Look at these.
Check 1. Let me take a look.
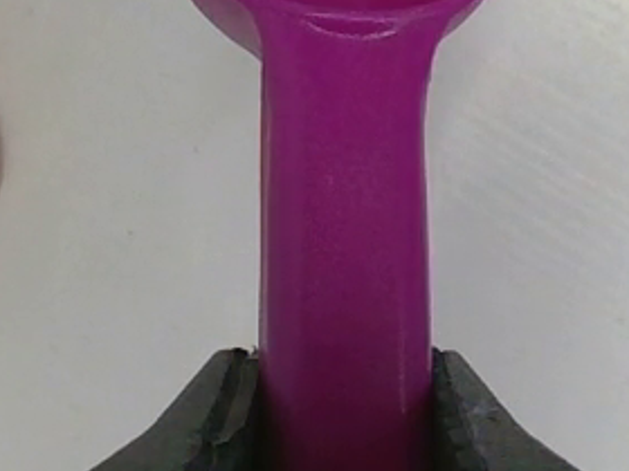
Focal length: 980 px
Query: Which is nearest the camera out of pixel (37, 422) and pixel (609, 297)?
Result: Pixel (609, 297).
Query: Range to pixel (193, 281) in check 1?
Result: Approx. 33.8 centimetres.
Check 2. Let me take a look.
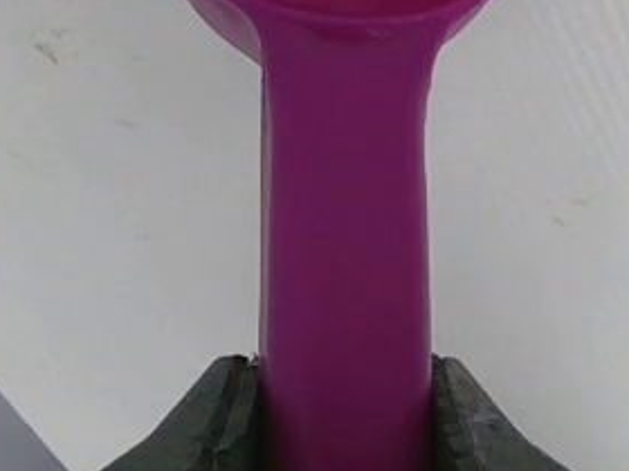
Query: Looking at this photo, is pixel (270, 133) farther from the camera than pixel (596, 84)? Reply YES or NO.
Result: NO.
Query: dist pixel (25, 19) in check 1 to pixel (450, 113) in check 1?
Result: Approx. 15.1 centimetres.
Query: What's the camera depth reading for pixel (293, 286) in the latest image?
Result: Approx. 12.7 centimetres.
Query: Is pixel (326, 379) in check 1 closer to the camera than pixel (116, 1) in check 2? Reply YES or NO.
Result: YES.
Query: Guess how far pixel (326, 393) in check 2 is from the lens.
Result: Approx. 12.3 centimetres.
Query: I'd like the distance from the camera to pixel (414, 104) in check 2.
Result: Approx. 13.4 centimetres.
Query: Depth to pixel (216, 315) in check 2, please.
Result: Approx. 42.2 centimetres.
